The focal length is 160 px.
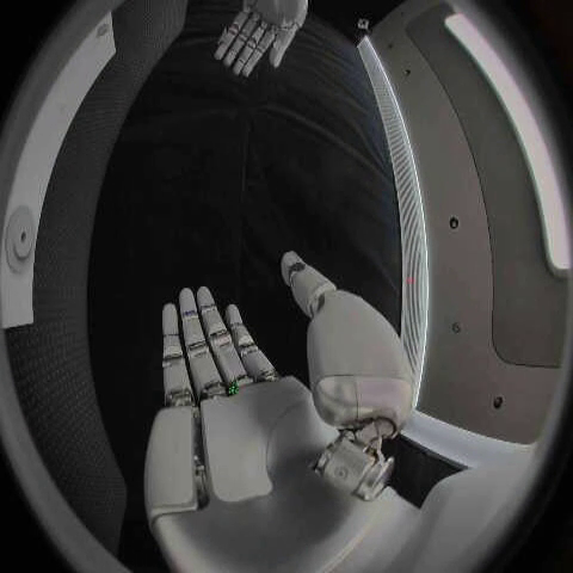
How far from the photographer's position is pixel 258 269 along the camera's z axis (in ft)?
1.976

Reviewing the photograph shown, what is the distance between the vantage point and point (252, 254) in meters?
0.604
